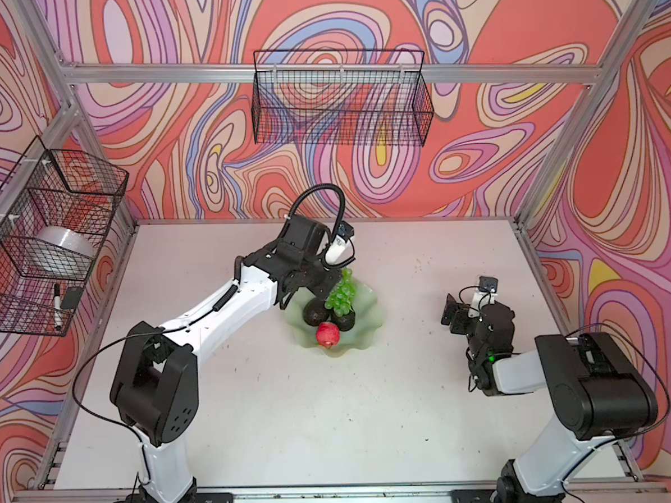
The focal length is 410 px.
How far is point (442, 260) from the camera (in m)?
1.147
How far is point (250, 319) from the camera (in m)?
0.597
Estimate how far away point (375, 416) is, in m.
0.871
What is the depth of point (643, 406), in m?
0.486
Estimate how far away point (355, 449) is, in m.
0.832
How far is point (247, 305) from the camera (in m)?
0.572
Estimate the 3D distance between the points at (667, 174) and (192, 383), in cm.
91.3
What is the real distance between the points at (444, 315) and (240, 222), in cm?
67.4
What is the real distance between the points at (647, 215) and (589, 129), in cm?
29.5
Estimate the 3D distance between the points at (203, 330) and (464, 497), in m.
0.605
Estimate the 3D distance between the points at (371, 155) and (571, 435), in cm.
79.9
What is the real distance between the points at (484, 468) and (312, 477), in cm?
34.4
